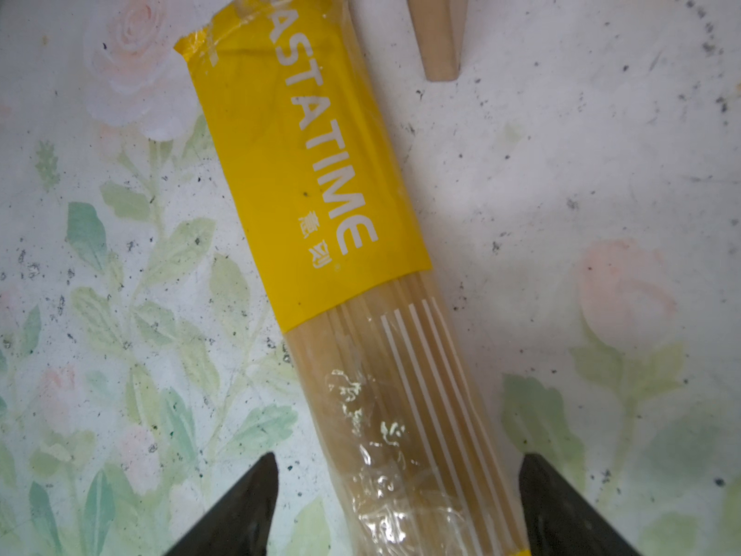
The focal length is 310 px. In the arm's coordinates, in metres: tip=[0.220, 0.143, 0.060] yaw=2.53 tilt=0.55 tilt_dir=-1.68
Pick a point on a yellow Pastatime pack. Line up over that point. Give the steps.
Yellow Pastatime pack: at (311, 170)
Going straight down, the gripper lands at: (410, 445)
Offset right in the image ≈ -0.043 m
Offset up in the image ≈ 0.098 m
Image right, in the arm's axes = (cos(yaw), sin(yaw)) = (cos(2.53), sin(2.53)) = (-0.819, 0.574)
Image up, in the arm's axes = (-sin(yaw), cos(yaw)) = (-0.574, -0.819)
Move = offset right × image right + offset up × image up = -0.043 × (-0.819, 0.574) + 0.098 × (-0.574, -0.819) = (-0.021, -0.105) m
New position = tip + move = (0.220, 0.143) + (-0.021, -0.105) = (0.199, 0.038) m
Length of the move = √((-0.021)² + (-0.105)²) = 0.107 m
Lined up to begin with (within 0.02 m)? 0.107 ≥ 0.02, so no
